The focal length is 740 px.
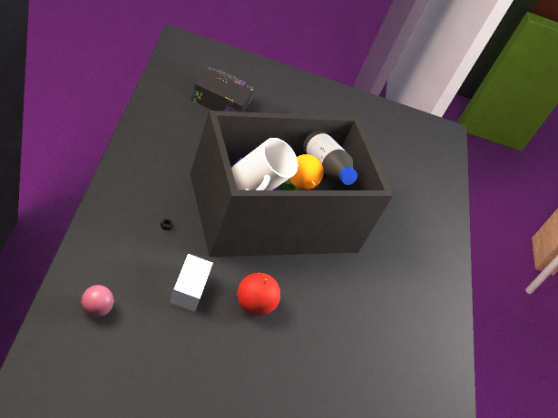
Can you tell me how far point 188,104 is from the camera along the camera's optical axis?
1.574 metres

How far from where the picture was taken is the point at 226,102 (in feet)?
5.103

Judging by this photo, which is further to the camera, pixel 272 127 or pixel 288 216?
pixel 272 127

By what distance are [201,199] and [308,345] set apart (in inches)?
13.04

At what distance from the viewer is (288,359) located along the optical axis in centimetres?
123.8

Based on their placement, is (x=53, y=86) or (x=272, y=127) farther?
(x=53, y=86)

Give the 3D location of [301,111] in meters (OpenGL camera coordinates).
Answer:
(0.051, 0.220, -1.670)

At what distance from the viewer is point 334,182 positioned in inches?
59.34

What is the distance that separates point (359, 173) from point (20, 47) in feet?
3.109

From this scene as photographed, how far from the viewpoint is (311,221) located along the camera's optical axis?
131.9cm

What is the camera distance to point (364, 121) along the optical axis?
1712 mm

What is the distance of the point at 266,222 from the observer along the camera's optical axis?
1.288 metres

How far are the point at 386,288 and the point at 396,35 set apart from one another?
157.4 cm

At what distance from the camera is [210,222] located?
1.322 metres

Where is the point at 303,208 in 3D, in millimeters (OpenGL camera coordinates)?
(42, 2, -1281)

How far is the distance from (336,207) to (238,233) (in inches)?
6.99
